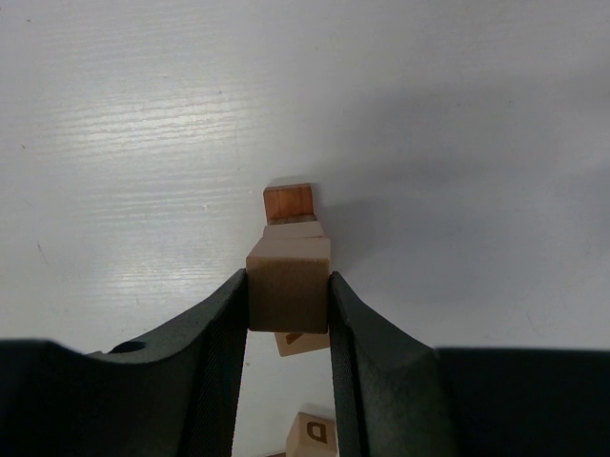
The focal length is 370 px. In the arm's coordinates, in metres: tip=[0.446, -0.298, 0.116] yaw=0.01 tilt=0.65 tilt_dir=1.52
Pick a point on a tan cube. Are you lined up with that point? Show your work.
Tan cube: pixel (289, 286)
Where the gripper would land if lowered straight down: (288, 275)
Error right in the picture ≈ 0.000 m
Error up in the picture ≈ 0.000 m
Picture right, in the arm's axes = (cos(yaw), sin(yaw)) = (cos(0.01), sin(0.01)) = (1.000, 0.010)
Picture up, in the arm's axes = (-sin(yaw), cos(yaw)) = (-0.010, 1.000)
Move = error right × picture right + error up × picture up = 0.000 × (1.000, 0.010) + 0.000 × (-0.010, 1.000) = (0.000, 0.000) m
Target = tip + move = (0.446, -0.298) + (0.000, 0.000) = (0.446, -0.298) m
Length of the move = √(0.000² + 0.000²) = 0.000 m
Lined up (within 0.02 m)? 0.000 < 0.02, so yes
